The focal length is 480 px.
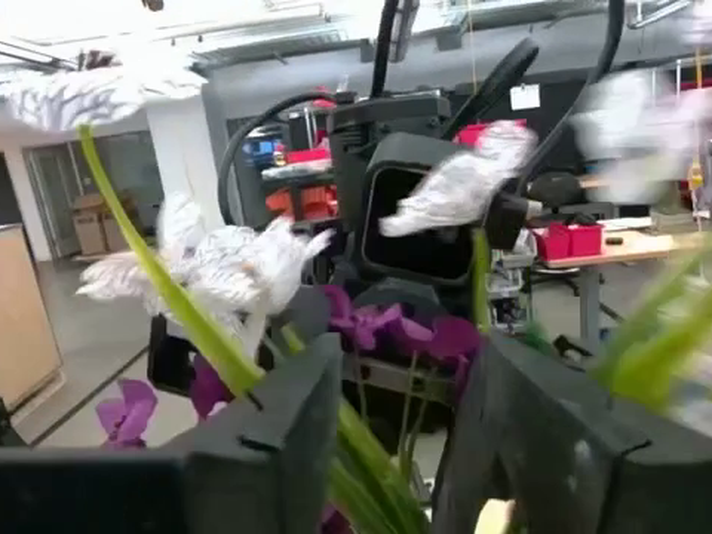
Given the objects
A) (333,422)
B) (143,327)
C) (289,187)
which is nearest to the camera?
(333,422)

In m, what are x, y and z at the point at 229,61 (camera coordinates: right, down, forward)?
(-1.257, -2.039, 4.760)

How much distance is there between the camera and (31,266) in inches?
120.43

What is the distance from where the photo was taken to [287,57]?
4.727 m

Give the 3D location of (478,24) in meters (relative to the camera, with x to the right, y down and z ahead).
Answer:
(1.130, -2.235, 4.386)

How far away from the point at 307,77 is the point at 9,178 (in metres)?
3.029

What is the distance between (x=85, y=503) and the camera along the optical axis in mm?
35

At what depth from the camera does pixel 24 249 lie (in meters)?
3.006

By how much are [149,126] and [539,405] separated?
540.6 centimetres

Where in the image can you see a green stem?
(368, 447)

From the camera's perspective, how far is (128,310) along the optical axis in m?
4.487

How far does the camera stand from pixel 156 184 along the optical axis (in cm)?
488.0

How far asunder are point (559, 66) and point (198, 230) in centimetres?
488.8

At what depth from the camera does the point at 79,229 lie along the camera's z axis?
4.799 metres

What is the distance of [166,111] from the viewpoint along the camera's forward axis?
4825mm

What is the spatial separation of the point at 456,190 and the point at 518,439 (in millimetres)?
100

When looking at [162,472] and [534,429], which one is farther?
[534,429]

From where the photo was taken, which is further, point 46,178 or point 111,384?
point 46,178
